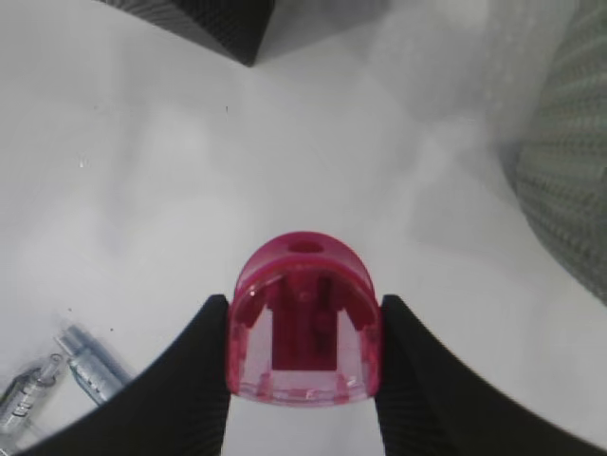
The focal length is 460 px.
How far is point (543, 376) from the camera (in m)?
0.202
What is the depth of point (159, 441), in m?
0.063
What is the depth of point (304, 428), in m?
0.212
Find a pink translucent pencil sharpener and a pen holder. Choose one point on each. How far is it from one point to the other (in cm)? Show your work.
Pink translucent pencil sharpener: pixel (303, 328), depth ~ 10.7 cm
Pen holder: pixel (204, 19), depth ~ 12.2 cm
Difference in the image plane ~ 8.1 cm
Depth difference = 12.2 - 10.7 = 1.5 cm
Distance = sqrt(difference in the image plane**2 + depth difference**2) = sqrt(8.1**2 + 1.5**2) = 8.2 cm
